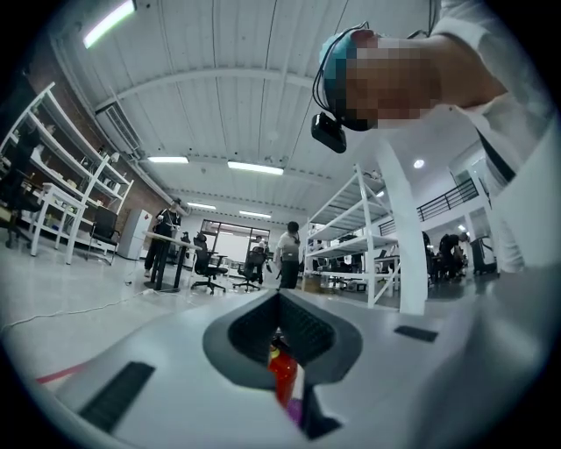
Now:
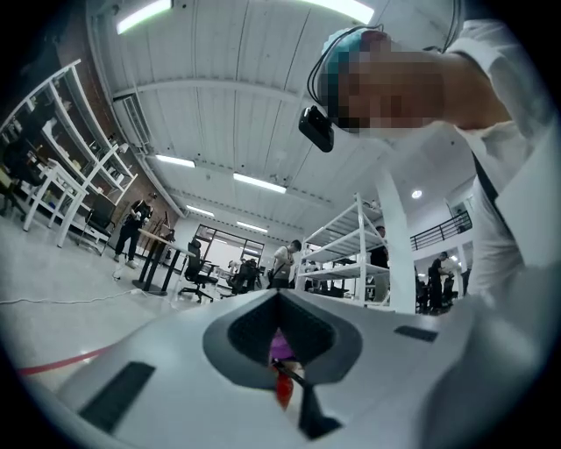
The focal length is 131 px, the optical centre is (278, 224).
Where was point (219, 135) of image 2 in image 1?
[207, 126]
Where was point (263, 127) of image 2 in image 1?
[250, 110]
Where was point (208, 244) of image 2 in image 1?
[214, 237]
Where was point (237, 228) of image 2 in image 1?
[240, 218]
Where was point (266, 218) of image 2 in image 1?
[268, 204]
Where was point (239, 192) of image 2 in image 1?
[237, 181]
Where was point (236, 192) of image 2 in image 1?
[234, 181]
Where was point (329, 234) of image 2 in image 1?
[332, 211]
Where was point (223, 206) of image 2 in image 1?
[224, 198]
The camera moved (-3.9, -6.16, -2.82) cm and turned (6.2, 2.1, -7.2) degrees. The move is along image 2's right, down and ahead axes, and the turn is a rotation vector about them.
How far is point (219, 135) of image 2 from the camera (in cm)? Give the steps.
In image 1: (207, 126)
Lens distortion: too large to triangulate
Depth by eye ≈ 211.4 cm
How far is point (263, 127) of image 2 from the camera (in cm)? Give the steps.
In image 1: (250, 110)
Lens distortion: too large to triangulate
Depth by eye ≈ 190.3 cm
